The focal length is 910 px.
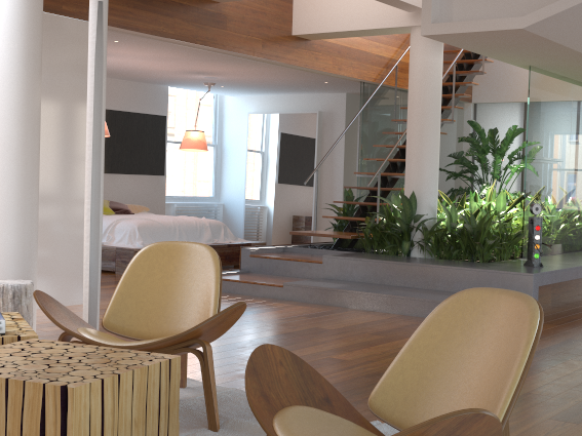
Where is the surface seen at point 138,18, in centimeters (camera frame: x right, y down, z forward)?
(-129, -168, 779)

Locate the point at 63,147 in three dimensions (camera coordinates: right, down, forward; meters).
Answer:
(-1.78, -0.55, 7.24)

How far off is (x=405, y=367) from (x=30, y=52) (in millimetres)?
3736

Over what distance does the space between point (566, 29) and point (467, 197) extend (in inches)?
239

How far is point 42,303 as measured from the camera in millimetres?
3951

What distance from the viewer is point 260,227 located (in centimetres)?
1378

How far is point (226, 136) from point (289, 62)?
4974 mm

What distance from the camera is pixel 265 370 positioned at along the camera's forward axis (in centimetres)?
276

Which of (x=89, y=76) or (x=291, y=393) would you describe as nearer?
(x=291, y=393)

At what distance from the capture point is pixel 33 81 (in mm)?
5692

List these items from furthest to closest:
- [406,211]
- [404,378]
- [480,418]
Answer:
1. [406,211]
2. [404,378]
3. [480,418]

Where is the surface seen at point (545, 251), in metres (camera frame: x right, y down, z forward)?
(2.64, 0.35, 9.30)

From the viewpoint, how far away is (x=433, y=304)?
23.5 feet

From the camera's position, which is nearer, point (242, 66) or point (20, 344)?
point (20, 344)

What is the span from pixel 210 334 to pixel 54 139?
371cm

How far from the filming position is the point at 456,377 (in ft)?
8.91

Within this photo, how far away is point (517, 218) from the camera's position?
936 centimetres

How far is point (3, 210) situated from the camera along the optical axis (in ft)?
18.5

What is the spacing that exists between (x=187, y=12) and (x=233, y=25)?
63 centimetres

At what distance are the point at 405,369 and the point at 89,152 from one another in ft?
10.1

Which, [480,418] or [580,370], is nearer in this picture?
[480,418]

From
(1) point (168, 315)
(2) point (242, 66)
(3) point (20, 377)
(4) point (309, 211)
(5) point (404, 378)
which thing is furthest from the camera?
(4) point (309, 211)

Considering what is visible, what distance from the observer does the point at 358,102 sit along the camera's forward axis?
13.2 meters
